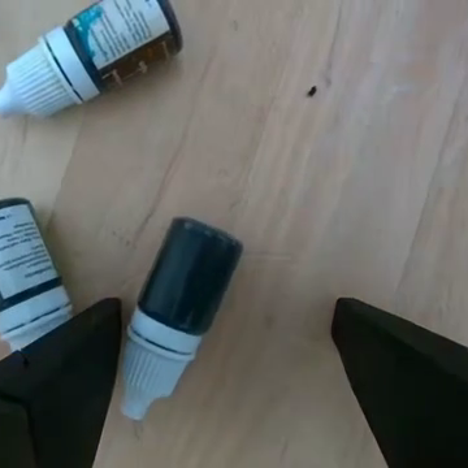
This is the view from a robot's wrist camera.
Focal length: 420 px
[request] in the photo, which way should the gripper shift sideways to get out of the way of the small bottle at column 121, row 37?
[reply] right
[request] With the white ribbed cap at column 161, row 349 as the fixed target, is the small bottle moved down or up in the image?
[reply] down
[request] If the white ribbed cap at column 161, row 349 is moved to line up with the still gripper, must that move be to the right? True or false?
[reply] True
